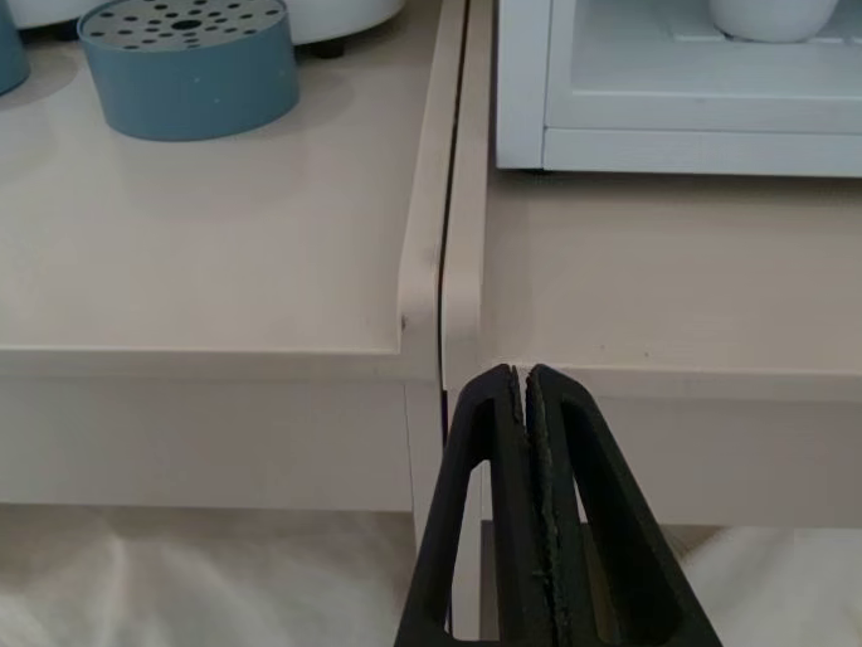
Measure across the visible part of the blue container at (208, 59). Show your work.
Actual size: about 11.3 cm
Endpoints: (93, 77), (292, 47)
Apparent size = sqrt((292 - 93)^2 + (77 - 47)^2) = 201 px
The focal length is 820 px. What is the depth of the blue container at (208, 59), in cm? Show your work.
Depth = focal length * actual size / apparent size = 820 * 11.3 / 201 = 46.1 cm
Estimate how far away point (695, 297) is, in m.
0.344
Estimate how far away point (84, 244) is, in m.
0.380
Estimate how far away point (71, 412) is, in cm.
34.7
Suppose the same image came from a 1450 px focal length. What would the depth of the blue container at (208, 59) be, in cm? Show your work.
Depth = focal length * actual size / apparent size = 1450 * 11.3 / 201 = 81.5 cm
